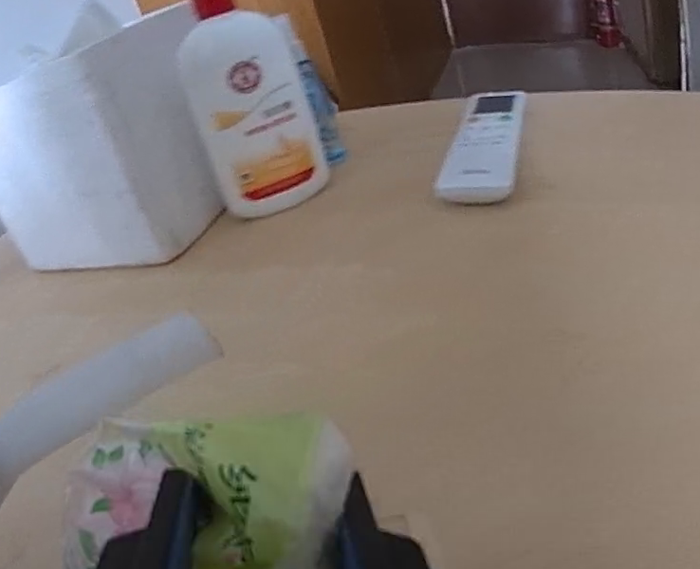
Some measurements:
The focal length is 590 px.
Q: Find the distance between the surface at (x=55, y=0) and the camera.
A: ~53 inches
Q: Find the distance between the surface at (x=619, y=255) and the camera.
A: ~11 inches
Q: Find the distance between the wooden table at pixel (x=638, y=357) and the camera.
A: ~9 inches
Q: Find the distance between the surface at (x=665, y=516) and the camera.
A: ~6 inches
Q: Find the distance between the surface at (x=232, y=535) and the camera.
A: ~4 inches
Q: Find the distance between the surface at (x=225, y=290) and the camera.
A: ~14 inches
